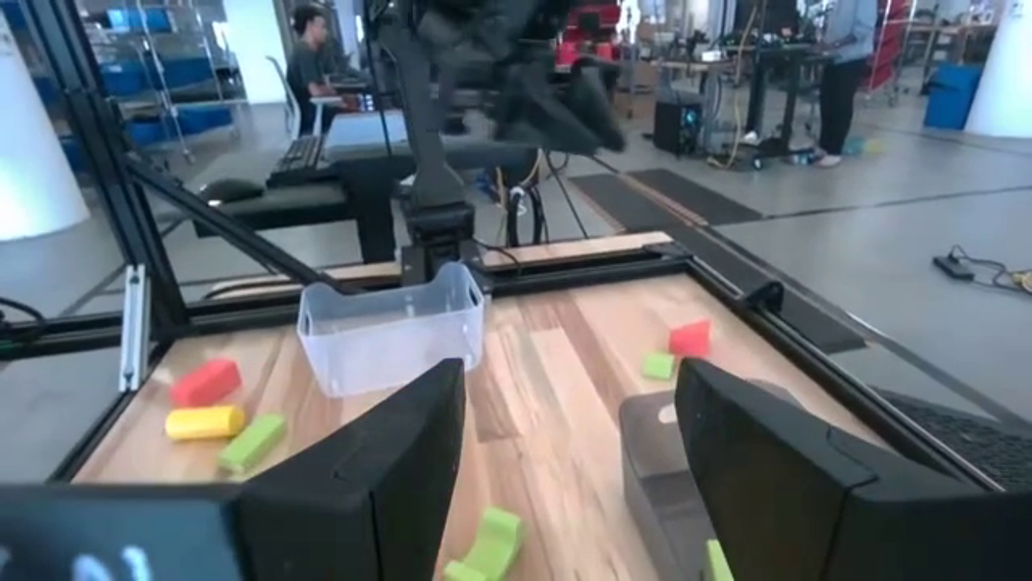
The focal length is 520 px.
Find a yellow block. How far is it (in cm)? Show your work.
Pixel: (199, 422)
Endpoints: (165, 425), (244, 421)
Apparent size = √((244 − 165)² + (425 − 421)²) = 79 px
Actual size ≈ 7.1 cm
Distance from the camera = focal length × actual size / apparent size = 520 × 7.1 / 79 = 46.7 cm
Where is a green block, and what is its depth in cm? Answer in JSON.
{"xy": [242, 454], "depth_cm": 46.2}
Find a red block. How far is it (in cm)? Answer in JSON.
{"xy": [210, 381], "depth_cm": 54.3}
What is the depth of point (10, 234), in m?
3.229
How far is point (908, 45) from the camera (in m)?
5.534
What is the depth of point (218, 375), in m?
0.551
